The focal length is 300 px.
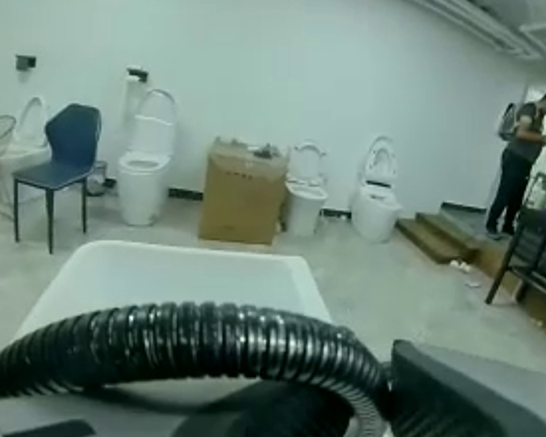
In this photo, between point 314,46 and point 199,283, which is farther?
point 314,46

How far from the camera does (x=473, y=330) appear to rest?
160.4 centimetres

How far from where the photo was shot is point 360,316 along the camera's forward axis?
5.654ft

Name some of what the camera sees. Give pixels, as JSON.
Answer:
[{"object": "hose", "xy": [187, 342]}]

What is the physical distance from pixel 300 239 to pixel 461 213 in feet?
7.731

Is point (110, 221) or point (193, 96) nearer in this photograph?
point (110, 221)

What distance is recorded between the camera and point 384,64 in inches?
104.29

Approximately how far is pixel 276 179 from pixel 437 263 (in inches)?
67.12

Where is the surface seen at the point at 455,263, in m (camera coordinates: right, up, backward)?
(1.712, -0.461, -2.486)

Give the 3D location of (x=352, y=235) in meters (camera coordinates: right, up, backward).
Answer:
(0.772, -0.174, -2.896)

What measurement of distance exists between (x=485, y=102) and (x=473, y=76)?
0.391m

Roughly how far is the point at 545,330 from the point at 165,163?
10.475ft

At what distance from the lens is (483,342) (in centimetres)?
149.2

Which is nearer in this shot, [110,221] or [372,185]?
[110,221]

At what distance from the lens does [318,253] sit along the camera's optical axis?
2.438 meters

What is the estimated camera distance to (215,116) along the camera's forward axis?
272.4 centimetres

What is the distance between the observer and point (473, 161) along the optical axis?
10.488ft

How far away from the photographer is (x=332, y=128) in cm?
286.3
